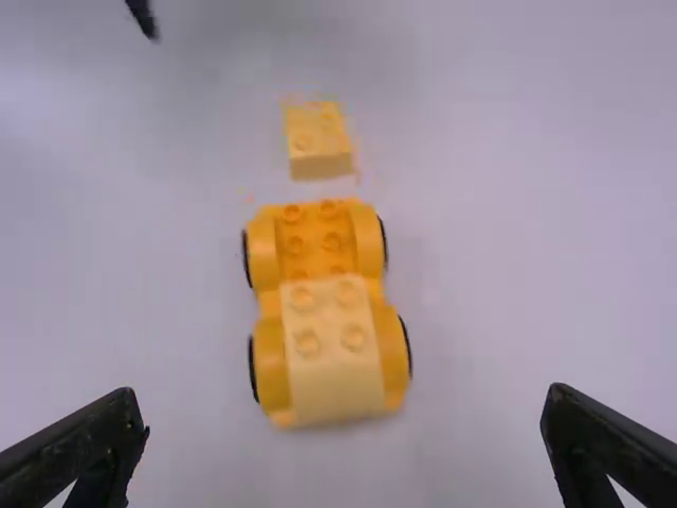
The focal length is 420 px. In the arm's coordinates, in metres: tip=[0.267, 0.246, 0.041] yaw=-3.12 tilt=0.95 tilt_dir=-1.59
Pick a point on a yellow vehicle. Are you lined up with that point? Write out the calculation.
Yellow vehicle: pixel (330, 355)
Where the gripper would land, going straight down: (331, 442)
Offset right in the image ~ -0.001 m
Offset up in the image ~ 0.025 m
Image right, in the arm's axes = (cos(yaw), sin(yaw)) = (cos(-3.12), sin(-3.12)) = (-1.000, -0.022)
Image up, in the arm's axes = (-sin(yaw), cos(yaw)) = (0.022, -1.000)
Move = offset right * image right + offset up * image up = -0.001 * (-1.000, -0.022) + 0.025 * (0.022, -1.000) = (0.002, -0.025) m
New position = tip + move = (0.267, 0.246) + (0.002, -0.025) = (0.269, 0.221) m
Length of the move = sqrt(0.002**2 + (-0.025)**2) = 0.025 m
Lined up (within 0.02 m)? 0.025 >= 0.02, so no
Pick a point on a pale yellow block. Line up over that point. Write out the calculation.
Pale yellow block: pixel (328, 320)
Where the gripper would land, going straight down: (331, 442)
Offset right in the image ~ -0.002 m
Offset up in the image ~ 0.037 m
Image right, in the arm's axes = (cos(yaw), sin(yaw)) = (cos(-3.12), sin(-3.12)) = (-1.000, -0.022)
Image up, in the arm's axes = (-sin(yaw), cos(yaw)) = (0.022, -1.000)
Move = offset right * image right + offset up * image up = -0.002 * (-1.000, -0.022) + 0.037 * (0.022, -1.000) = (0.003, -0.037) m
New position = tip + move = (0.267, 0.246) + (0.003, -0.037) = (0.270, 0.209) m
Length of the move = sqrt(0.003**2 + (-0.037)**2) = 0.037 m
Lined up before the move (within 0.02 m)? 0.037 >= 0.02, so no
